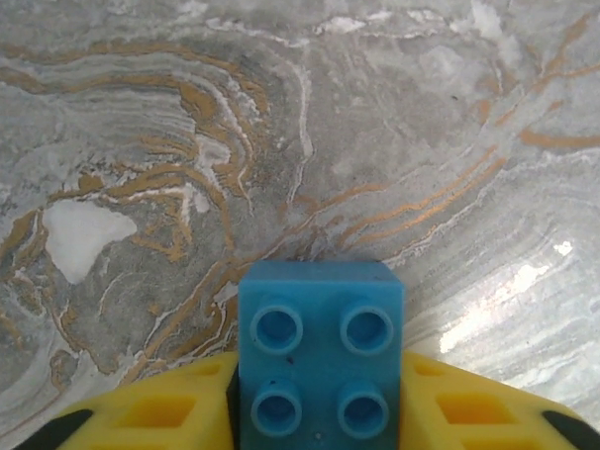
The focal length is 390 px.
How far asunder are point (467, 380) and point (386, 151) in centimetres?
5.1

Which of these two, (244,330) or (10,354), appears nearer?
(244,330)

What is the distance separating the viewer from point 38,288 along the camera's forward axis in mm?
94

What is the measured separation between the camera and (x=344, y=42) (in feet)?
0.283

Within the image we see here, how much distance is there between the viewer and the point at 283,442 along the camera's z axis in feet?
0.244

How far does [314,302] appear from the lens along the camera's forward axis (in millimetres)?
72

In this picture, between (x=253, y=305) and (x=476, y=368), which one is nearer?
(x=253, y=305)

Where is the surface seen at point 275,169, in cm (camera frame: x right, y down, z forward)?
(-0.6, -1.3, 9.0)

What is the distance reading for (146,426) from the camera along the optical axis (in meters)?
0.059

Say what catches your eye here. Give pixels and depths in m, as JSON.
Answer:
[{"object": "light blue lego", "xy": [320, 360], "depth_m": 0.073}]

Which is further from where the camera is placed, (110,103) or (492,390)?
(110,103)

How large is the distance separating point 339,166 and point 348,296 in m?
0.032

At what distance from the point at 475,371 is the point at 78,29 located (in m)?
0.123

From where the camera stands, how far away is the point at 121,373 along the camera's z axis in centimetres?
9.6

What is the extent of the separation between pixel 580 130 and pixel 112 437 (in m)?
0.112

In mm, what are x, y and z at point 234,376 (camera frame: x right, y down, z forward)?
(-13, 30, 76)

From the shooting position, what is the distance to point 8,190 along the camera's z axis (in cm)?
9.1

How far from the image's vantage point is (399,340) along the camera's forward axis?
2.81 inches
